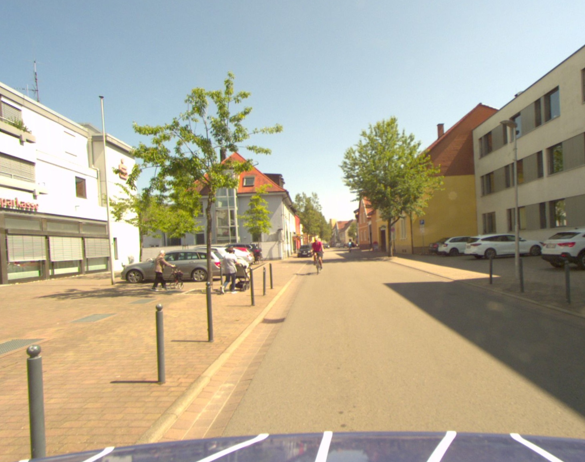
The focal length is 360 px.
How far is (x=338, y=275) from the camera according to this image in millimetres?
17361

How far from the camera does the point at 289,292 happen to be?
13.2 m

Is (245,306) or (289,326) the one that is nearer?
(289,326)

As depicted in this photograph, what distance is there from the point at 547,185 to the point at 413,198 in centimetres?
1015

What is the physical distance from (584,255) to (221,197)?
107ft

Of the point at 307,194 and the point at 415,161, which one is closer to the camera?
the point at 415,161

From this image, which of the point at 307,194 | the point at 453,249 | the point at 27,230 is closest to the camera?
the point at 27,230

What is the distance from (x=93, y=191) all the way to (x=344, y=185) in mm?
19379

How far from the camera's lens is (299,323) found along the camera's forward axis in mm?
7908

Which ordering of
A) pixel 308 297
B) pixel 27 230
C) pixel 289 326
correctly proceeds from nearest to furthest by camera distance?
pixel 289 326 < pixel 308 297 < pixel 27 230

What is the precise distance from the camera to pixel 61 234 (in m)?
21.6

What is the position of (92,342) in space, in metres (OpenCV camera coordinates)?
(-3.59, 2.06, 6.98)

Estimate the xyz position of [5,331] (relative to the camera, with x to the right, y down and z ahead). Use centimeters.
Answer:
(-606, 218, 838)

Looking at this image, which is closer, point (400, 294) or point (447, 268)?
point (400, 294)

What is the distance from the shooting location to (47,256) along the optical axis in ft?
68.0

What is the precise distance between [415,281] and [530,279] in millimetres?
3927

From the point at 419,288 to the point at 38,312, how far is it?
1115 cm

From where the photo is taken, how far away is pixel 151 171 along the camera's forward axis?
13125 millimetres

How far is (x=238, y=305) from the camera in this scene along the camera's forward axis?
10539mm

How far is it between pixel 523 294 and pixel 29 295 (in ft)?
54.3

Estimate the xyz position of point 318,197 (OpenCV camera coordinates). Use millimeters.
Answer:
(3561, -3986, 45140)

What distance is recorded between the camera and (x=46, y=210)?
67.9 feet

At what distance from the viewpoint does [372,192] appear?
28561 millimetres
